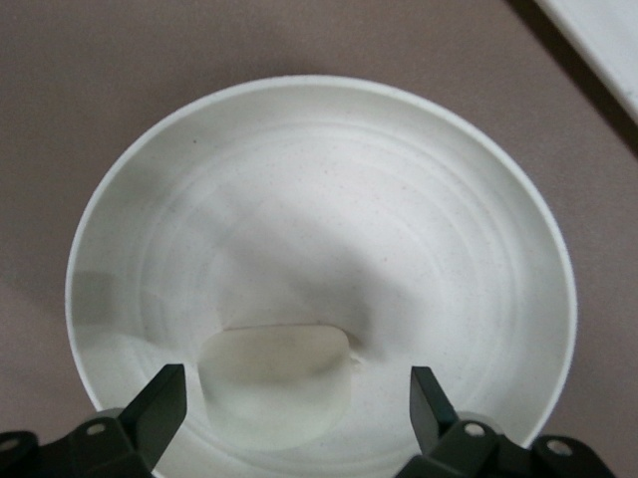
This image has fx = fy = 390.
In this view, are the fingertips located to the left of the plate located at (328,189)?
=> Yes
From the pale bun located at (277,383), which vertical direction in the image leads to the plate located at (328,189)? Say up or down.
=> Up
